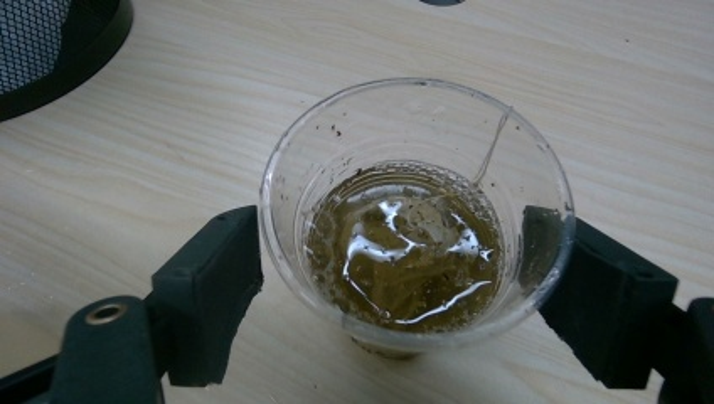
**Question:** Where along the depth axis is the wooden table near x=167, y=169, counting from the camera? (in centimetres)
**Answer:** 20.4 cm

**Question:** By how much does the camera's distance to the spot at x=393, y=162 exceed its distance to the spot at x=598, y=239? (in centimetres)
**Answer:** 3.8 cm

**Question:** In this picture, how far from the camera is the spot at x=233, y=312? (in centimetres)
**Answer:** 8.1 cm

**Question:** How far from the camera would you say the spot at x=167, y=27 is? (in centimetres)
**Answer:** 27.0 cm

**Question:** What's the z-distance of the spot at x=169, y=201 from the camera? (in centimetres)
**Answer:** 19.3 cm

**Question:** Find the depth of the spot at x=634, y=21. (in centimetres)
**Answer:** 26.7 cm

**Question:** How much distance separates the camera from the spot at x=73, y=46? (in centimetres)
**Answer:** 23.4 cm

